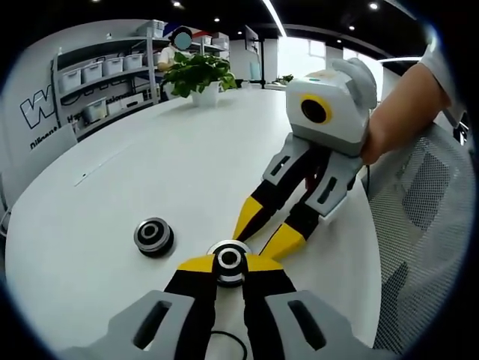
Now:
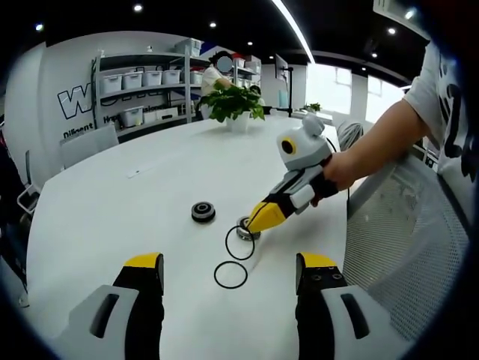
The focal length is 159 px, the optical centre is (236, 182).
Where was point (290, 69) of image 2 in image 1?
[261, 40]
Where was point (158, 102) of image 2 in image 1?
[122, 91]
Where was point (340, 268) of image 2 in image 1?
[377, 295]
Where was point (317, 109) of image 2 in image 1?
[290, 80]
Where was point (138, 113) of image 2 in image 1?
[102, 105]
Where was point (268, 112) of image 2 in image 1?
[239, 85]
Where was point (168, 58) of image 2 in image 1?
[130, 43]
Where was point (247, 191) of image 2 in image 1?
[223, 185]
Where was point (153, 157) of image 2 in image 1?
[104, 151]
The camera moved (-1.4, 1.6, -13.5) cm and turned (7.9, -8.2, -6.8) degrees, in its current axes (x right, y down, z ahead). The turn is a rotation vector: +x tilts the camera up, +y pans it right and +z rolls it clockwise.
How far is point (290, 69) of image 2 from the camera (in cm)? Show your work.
In image 1: (261, 40)
Lens distortion: too large to triangulate
Depth by eye: about 168.9 cm
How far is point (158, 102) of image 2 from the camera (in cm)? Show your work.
In image 1: (122, 91)
Lens distortion: too large to triangulate
Depth by eye: about 241.1 cm
